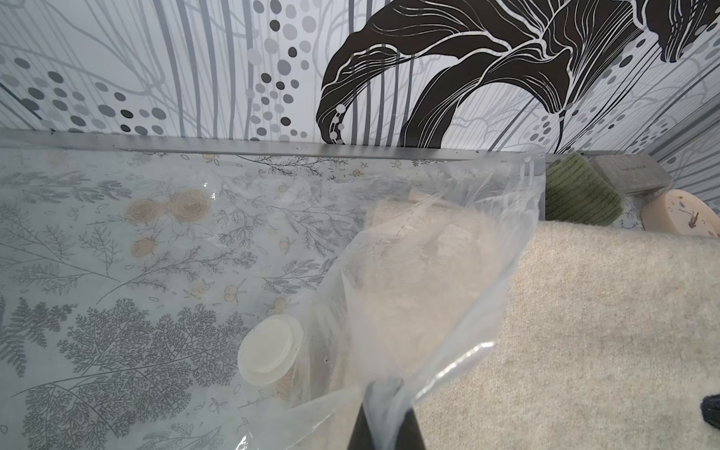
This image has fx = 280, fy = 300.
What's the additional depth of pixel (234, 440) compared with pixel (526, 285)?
3.6 centimetres
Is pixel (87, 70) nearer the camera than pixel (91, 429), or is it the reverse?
pixel (91, 429)
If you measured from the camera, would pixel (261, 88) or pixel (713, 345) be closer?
pixel (713, 345)
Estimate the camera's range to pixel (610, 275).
20.0 centimetres
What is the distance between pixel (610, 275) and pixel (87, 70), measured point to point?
49.9 centimetres
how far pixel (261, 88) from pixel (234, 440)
32.8 centimetres
